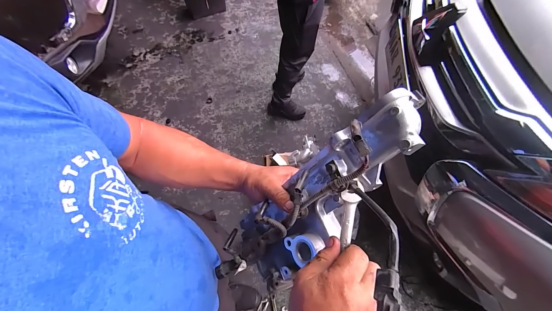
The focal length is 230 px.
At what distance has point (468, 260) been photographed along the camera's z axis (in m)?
0.993

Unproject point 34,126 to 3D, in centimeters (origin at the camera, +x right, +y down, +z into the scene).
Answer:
(-19.1, -2.3, 18.4)

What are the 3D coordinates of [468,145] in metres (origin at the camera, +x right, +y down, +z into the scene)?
(0.606, -0.032, 0.733)

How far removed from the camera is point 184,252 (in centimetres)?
34.0

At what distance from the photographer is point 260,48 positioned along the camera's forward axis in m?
1.899

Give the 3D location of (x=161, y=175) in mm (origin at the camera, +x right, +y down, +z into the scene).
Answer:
(-188, 33, 382)

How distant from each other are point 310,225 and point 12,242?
0.290m

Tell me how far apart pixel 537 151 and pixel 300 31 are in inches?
37.84

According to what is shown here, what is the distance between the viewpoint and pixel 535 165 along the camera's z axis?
52.7cm

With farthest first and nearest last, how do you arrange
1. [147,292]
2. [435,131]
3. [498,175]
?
[435,131] → [498,175] → [147,292]

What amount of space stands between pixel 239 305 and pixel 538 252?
1.196 m

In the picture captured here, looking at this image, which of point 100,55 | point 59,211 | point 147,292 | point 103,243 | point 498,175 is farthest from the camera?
point 100,55

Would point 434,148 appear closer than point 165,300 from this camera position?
No

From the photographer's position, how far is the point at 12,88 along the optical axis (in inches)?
7.07

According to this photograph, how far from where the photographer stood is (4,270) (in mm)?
139

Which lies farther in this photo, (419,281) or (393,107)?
(419,281)

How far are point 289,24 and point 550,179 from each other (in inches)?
42.02

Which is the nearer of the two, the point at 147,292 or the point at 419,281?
the point at 147,292

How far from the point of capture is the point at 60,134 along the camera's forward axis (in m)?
0.201

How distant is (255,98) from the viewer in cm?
171.3

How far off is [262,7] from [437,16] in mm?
1709

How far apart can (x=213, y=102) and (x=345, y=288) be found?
5.325 feet

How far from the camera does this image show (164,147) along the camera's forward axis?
378mm
